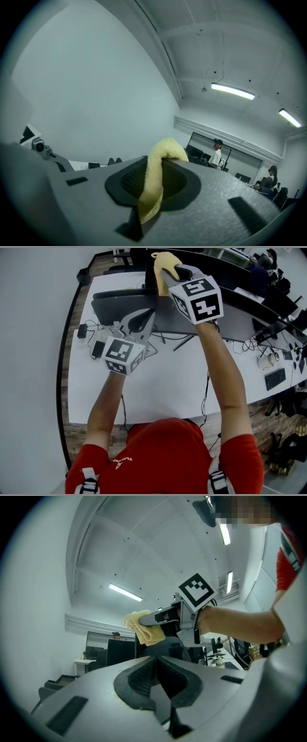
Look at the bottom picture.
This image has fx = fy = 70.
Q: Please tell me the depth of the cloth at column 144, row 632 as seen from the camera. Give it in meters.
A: Somewhere near 0.199 meters.
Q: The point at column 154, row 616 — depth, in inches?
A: I'd say 6.7 inches.
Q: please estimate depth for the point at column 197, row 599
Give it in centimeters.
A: Somewhere near 11.5 centimeters.
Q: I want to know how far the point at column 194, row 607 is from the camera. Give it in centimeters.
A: Close to 11.6 centimeters.
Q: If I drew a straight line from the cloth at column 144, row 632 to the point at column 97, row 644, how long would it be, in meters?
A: Roughly 3.446 meters in a straight line.
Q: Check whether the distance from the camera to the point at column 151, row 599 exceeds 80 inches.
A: yep
